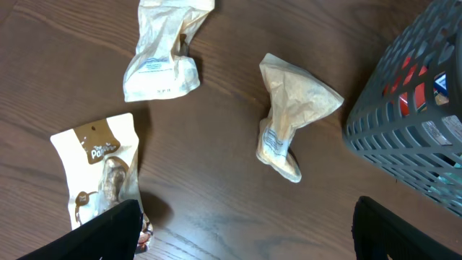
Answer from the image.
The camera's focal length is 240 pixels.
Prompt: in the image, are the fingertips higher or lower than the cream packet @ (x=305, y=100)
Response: Lower

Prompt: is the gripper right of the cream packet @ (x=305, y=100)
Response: No

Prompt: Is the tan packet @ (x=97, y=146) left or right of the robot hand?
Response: Left

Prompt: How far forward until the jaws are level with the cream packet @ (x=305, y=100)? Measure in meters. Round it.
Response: 0.30 meters

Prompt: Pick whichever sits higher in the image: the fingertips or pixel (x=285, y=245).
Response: The fingertips

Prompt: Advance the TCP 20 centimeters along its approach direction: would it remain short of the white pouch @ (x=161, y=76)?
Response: Yes

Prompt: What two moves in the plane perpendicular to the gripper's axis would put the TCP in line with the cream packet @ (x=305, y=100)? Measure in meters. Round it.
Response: Right by 0.12 meters and down by 0.05 meters

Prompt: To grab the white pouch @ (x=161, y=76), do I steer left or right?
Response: Left

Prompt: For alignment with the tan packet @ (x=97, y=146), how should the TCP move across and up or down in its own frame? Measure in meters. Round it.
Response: Left by 0.22 meters and down by 0.12 meters

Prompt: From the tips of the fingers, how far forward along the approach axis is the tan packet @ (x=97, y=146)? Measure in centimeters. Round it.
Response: 26 centimeters

